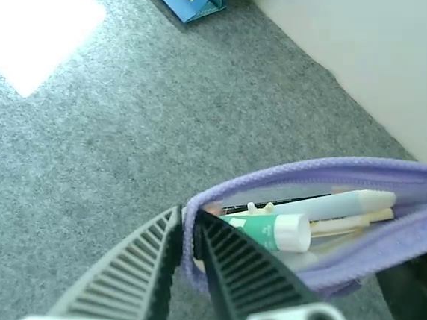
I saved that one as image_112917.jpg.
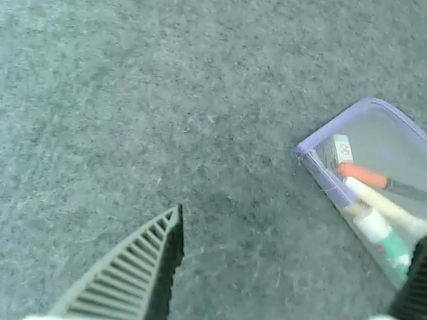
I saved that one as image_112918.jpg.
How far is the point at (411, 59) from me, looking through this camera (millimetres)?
385 mm
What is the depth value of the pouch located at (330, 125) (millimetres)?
321 mm
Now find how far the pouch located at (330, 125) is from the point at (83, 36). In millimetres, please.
229 mm
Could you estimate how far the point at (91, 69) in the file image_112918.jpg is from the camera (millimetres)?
255 mm
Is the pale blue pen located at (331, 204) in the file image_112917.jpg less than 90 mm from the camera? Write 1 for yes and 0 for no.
0
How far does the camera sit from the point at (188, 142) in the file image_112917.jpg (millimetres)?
355 mm
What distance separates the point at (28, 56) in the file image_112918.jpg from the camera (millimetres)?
241 mm
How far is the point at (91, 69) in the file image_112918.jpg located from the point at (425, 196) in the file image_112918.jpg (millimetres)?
321 mm
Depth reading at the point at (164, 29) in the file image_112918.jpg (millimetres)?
285 mm
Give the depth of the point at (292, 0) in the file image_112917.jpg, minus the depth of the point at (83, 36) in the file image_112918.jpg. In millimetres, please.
209 mm
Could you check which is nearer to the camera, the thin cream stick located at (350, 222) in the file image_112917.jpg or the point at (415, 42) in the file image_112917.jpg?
the thin cream stick located at (350, 222) in the file image_112917.jpg
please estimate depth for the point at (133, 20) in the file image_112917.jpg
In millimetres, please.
401 mm
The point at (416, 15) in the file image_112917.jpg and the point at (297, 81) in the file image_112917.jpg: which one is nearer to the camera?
the point at (416, 15) in the file image_112917.jpg
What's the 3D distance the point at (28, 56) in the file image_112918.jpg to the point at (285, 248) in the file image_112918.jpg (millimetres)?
244 mm
